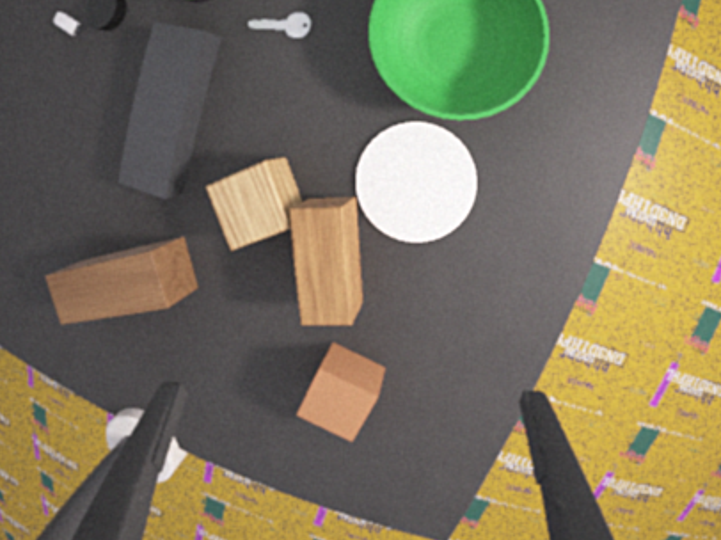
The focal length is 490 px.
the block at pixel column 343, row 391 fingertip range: 9.8 inches.
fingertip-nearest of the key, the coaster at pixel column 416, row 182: The coaster.
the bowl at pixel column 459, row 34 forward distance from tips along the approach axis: 11.5 inches.
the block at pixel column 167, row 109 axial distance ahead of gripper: 10.6 inches.
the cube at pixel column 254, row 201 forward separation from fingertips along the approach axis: 8.4 inches.
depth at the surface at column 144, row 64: 13.7 inches.
